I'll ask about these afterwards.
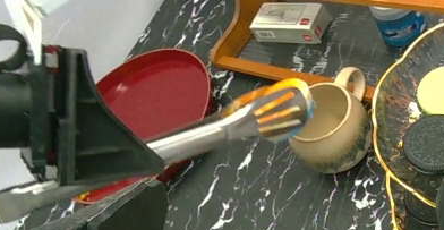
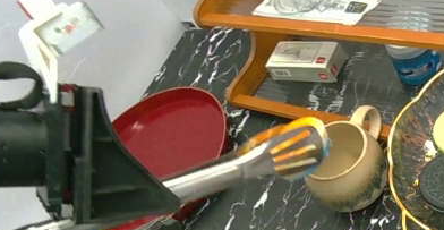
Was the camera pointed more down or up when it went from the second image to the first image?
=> down
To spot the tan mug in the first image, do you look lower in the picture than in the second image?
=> no
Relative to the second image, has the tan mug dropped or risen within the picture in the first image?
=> risen
